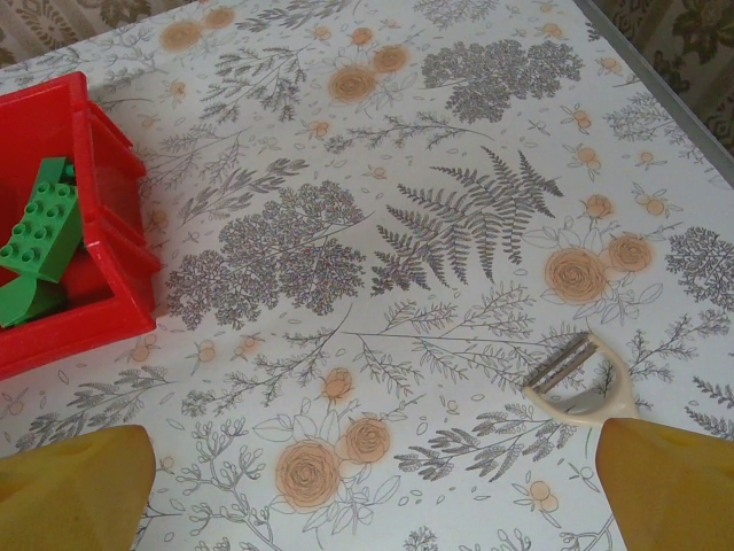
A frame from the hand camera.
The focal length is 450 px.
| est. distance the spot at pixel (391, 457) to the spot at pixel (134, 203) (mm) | 265 |
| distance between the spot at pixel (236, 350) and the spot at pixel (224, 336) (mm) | 14 |
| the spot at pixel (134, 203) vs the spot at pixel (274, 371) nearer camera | spot at pixel (274, 371) |
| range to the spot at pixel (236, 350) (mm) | 303 |
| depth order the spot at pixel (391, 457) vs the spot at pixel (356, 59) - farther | spot at pixel (356, 59) |
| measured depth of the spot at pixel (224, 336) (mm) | 308 |
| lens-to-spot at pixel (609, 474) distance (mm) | 90 |
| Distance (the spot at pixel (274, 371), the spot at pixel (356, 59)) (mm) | 275 |
